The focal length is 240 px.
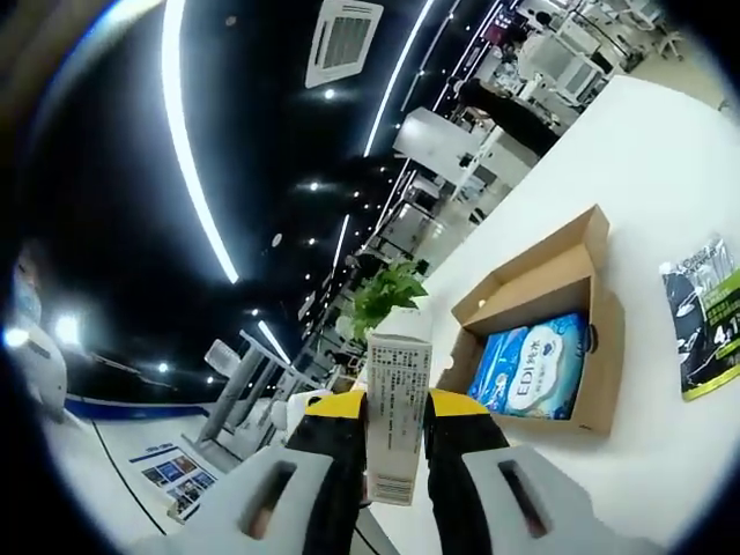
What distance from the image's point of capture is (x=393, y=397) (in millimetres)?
100

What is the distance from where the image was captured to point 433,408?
92mm

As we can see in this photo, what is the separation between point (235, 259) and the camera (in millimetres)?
2682

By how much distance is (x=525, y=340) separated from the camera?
0.293 m

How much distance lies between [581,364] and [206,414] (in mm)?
4077

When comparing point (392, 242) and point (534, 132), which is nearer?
point (534, 132)

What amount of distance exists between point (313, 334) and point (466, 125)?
6305mm

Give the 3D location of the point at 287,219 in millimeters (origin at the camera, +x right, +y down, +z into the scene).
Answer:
(-1508, -943, 3281)

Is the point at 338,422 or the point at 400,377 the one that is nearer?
the point at 338,422

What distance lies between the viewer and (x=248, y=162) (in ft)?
6.432

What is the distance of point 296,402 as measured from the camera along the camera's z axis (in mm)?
223

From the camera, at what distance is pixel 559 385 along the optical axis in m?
0.198

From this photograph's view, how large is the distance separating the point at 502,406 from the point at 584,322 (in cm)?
15.1

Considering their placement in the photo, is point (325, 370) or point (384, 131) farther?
point (325, 370)

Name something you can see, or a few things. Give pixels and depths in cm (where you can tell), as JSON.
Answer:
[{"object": "open brown box", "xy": [601, 346]}, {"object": "white carton", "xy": [396, 405], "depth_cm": 9.9}, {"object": "green sachet", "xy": [711, 338]}, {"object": "white table", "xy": [648, 150]}]

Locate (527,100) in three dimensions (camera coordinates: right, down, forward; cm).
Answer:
(156.3, -207.3, 182.8)

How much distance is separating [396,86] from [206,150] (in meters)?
3.715

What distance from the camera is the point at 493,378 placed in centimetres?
32.0
